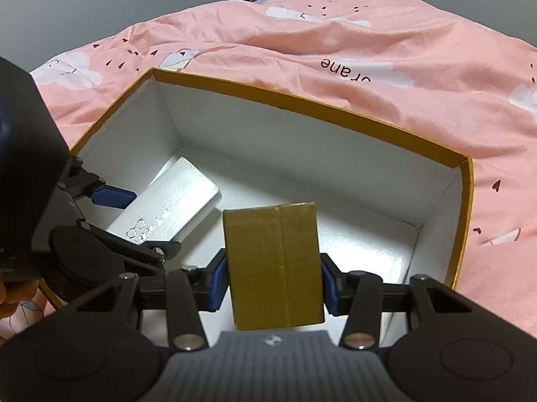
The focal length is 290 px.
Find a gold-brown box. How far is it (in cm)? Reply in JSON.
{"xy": [276, 269], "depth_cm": 11.7}
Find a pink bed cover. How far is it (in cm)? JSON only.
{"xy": [396, 56], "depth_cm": 39.6}
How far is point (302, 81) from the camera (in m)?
0.381
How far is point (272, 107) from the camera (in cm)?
22.4
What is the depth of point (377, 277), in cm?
9.2
